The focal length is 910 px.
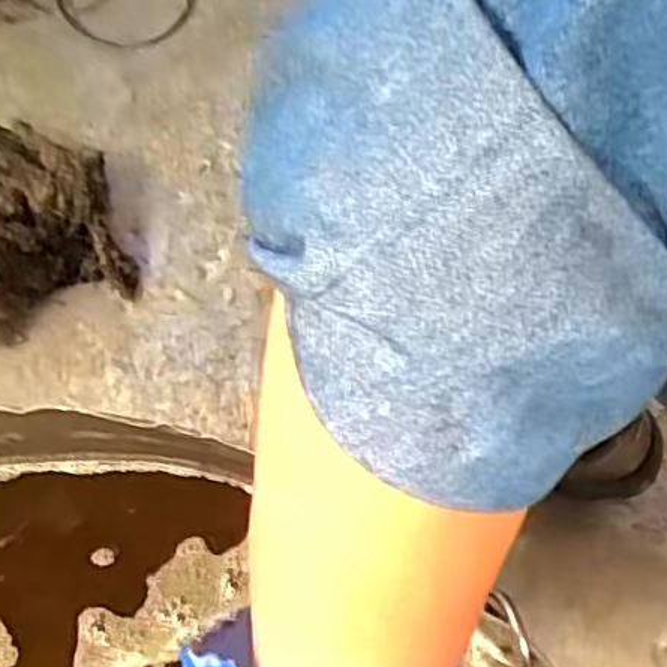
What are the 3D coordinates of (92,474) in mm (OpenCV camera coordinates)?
(-125, 74, 481)

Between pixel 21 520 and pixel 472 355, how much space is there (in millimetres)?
373

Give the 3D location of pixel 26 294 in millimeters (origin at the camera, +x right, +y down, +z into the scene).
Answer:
(-265, -32, 820)

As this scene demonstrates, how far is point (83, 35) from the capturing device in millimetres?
939

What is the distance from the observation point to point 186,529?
1.534ft

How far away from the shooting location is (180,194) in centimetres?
87.0

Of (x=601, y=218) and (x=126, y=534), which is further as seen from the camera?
(x=126, y=534)

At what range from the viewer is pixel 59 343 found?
815mm

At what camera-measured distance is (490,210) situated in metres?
0.15

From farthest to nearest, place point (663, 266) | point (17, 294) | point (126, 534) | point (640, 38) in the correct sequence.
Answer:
1. point (17, 294)
2. point (126, 534)
3. point (663, 266)
4. point (640, 38)

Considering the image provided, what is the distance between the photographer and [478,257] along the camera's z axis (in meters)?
0.15

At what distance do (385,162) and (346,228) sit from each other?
0.01 meters

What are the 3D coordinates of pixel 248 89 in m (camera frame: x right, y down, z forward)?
(-0.080, -0.233, 0.908)

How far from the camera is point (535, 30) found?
0.473 feet

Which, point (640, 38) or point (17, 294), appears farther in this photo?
point (17, 294)

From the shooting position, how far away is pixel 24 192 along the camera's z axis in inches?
33.40

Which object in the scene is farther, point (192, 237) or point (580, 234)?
point (192, 237)

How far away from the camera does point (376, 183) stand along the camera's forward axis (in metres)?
0.16

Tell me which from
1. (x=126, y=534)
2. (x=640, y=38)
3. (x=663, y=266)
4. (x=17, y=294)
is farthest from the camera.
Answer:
(x=17, y=294)

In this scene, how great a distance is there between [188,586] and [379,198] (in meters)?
0.34

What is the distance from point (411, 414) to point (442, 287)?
31mm

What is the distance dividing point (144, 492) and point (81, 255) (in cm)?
40.9
